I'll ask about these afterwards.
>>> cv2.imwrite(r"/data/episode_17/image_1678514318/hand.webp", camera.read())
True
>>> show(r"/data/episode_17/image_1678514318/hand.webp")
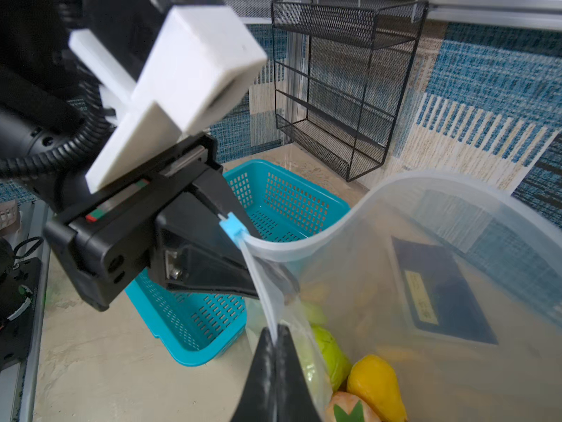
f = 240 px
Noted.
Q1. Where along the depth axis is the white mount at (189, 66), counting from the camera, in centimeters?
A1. 6.4 centimeters

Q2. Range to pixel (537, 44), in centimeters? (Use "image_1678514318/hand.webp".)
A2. 35.2 centimeters

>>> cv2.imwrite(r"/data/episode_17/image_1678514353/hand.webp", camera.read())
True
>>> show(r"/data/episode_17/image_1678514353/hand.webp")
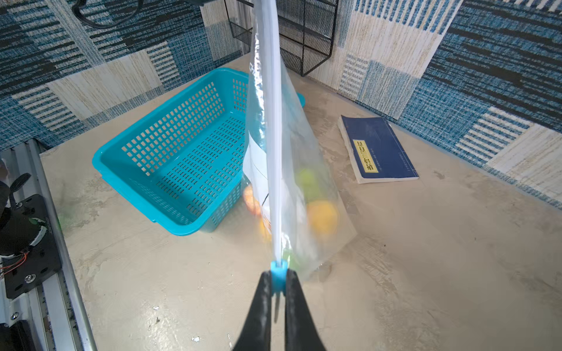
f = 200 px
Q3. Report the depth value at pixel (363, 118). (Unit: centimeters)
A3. 52.3 centimeters

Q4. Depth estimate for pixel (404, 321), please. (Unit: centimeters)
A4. 29.2 centimeters

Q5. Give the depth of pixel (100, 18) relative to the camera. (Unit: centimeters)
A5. 50.6 centimeters

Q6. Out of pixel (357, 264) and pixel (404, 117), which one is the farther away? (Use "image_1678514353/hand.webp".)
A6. pixel (404, 117)

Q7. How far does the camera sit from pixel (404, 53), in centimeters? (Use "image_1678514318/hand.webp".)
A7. 50.2 centimeters

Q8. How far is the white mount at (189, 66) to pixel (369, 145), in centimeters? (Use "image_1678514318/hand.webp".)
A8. 61.4 centimeters

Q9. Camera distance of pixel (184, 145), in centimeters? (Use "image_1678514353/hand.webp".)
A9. 48.3 centimeters

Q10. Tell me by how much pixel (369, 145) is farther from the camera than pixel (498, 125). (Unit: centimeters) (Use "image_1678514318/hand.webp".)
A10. 19.3 centimeters

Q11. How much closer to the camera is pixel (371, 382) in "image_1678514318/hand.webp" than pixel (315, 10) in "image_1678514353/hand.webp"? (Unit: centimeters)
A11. 29.3 centimeters

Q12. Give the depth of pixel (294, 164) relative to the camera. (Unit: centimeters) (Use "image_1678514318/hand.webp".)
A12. 75.8 centimeters

